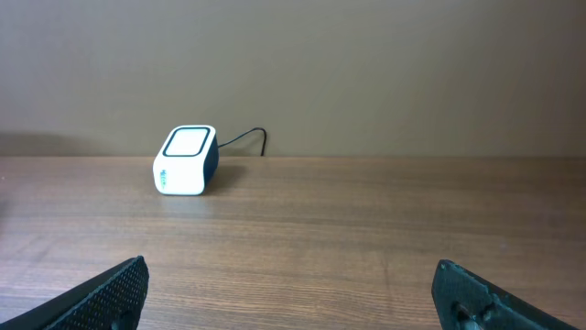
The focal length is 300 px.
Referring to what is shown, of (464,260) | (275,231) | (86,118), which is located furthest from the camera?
(86,118)

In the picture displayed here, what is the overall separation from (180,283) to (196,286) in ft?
0.063

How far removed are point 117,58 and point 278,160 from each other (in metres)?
0.383

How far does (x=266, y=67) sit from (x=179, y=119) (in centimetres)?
22.3

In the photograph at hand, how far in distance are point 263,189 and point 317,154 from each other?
0.561ft

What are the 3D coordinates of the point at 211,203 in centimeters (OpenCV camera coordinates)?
(-12.8, 6.5, 48.0)

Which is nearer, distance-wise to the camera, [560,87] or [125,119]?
[560,87]

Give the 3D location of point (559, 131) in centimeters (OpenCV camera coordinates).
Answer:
(51.0, -6.1, 55.6)

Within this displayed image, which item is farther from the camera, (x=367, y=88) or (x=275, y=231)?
(x=367, y=88)

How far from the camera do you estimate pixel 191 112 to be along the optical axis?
2.049ft

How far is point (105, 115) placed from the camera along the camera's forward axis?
2.136ft

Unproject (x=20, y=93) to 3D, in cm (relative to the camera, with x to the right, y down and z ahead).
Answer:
(-59.7, -15.5, 65.1)

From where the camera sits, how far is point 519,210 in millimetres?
425

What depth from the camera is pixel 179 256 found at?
37.2cm

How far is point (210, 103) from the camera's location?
611mm

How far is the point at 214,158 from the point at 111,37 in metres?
0.318

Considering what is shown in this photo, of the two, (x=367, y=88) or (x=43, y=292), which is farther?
(x=367, y=88)

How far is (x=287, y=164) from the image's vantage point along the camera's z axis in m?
0.596

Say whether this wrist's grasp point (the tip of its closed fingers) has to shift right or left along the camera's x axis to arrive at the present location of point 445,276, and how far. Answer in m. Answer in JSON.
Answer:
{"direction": "right", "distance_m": 0.046}

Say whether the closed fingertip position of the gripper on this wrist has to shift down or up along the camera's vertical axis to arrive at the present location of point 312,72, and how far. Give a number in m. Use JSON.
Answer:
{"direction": "up", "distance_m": 0.207}

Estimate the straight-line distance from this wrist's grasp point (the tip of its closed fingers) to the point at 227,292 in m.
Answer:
0.255

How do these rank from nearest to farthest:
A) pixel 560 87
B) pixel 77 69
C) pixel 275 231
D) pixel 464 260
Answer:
pixel 464 260 < pixel 275 231 < pixel 560 87 < pixel 77 69

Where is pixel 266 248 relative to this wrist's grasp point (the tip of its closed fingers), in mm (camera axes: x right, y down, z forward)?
(-30, 73, 283)

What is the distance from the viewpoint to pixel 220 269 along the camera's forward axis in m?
0.349

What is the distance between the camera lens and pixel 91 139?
2.240ft

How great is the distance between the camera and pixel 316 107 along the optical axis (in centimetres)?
59.0

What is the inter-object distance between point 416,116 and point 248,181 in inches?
13.58
